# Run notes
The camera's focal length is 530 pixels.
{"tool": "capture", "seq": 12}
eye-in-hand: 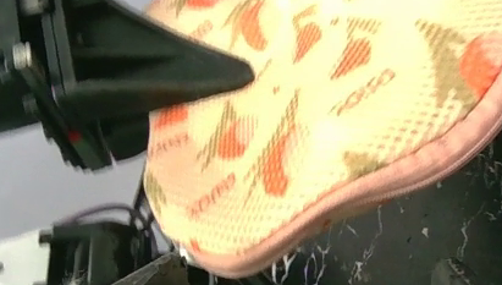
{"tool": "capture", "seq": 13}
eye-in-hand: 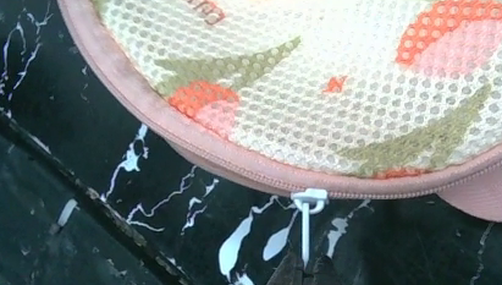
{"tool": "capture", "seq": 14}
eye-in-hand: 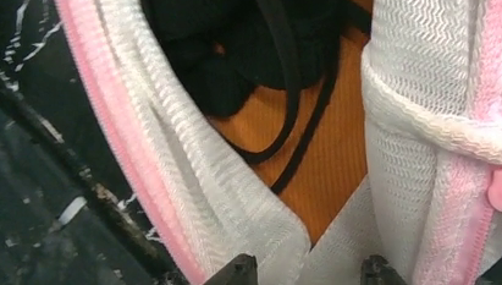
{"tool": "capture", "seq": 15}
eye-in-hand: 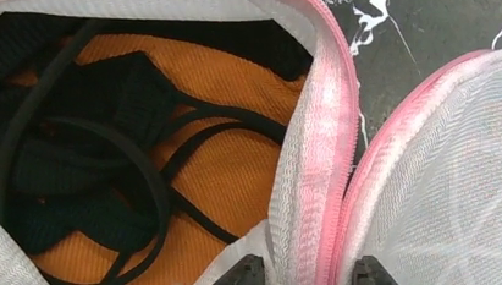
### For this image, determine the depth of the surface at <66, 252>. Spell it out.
twenty-one centimetres

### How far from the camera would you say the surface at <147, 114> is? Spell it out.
twenty centimetres

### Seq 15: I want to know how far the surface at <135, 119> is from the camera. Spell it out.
twenty centimetres

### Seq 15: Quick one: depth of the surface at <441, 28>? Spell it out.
twenty-four centimetres

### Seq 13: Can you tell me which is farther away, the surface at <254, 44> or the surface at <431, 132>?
the surface at <254, 44>

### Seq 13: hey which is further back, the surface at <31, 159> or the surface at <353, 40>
the surface at <31, 159>

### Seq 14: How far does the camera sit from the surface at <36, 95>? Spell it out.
twenty-five centimetres

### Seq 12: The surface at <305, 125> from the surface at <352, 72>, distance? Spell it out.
two centimetres

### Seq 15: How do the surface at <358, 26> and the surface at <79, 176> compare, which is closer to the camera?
the surface at <79, 176>

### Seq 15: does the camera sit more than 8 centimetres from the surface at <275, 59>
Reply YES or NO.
YES

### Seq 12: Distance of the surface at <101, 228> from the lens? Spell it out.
forty-five centimetres

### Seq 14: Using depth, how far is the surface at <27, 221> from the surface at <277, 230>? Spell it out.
thirteen centimetres

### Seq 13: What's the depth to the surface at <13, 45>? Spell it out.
twenty-nine centimetres

